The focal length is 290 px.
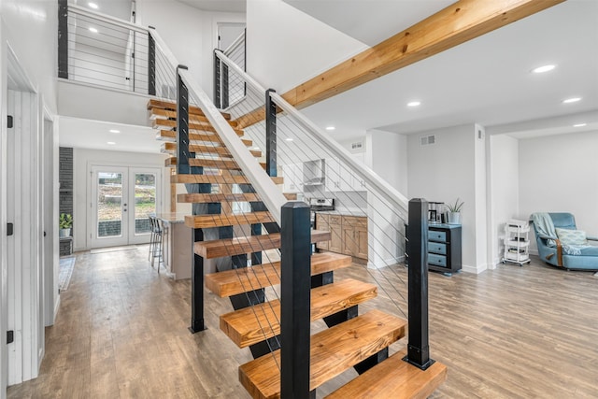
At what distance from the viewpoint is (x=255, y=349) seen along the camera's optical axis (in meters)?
1.61

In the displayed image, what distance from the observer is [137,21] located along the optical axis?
18.0 feet

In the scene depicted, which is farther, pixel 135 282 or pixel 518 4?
pixel 135 282

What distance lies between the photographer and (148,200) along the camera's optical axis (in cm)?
781

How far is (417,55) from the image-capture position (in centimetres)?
222

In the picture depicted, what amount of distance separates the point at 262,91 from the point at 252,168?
197 centimetres

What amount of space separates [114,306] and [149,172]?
5159mm

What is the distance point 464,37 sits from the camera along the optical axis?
198 centimetres

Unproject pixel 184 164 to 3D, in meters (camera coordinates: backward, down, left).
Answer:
(-2.57, -0.30, 1.00)

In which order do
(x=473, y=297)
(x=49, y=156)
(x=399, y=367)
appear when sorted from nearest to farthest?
1. (x=399, y=367)
2. (x=49, y=156)
3. (x=473, y=297)

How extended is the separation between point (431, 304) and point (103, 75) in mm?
8357

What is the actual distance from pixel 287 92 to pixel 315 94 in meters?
0.60

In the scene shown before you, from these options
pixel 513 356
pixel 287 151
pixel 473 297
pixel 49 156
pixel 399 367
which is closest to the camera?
pixel 399 367

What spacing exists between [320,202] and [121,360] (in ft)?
16.8

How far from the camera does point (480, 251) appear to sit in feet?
15.6

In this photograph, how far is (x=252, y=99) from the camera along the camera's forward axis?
166 inches

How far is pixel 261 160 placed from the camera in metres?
7.21

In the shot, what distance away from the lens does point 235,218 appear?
228 centimetres

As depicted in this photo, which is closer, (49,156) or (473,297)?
(49,156)

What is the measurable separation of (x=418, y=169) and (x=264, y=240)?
4.21 m

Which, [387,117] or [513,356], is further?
[387,117]

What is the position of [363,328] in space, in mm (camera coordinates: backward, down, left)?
(-1725, 758, -382)

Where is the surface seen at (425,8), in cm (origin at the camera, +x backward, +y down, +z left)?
(-202, -131, -87)
